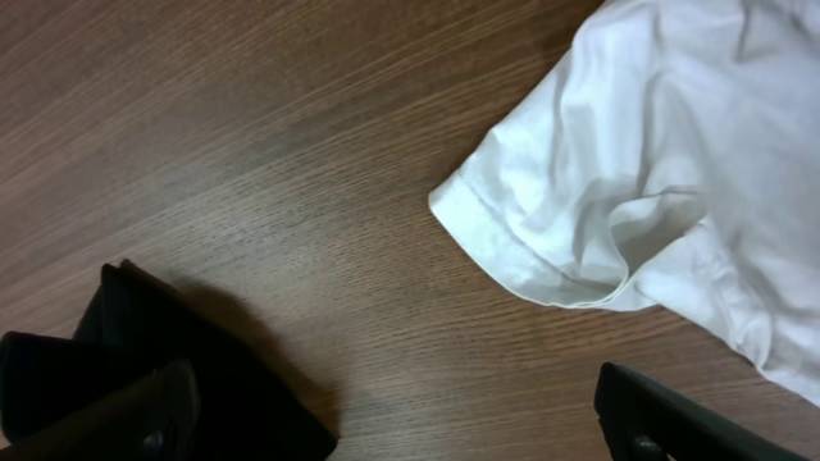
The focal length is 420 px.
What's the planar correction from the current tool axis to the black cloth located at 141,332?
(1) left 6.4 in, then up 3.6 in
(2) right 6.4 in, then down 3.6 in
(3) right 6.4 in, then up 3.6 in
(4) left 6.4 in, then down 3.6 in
4
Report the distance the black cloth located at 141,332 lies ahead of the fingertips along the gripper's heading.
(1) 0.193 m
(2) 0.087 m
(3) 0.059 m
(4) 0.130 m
4
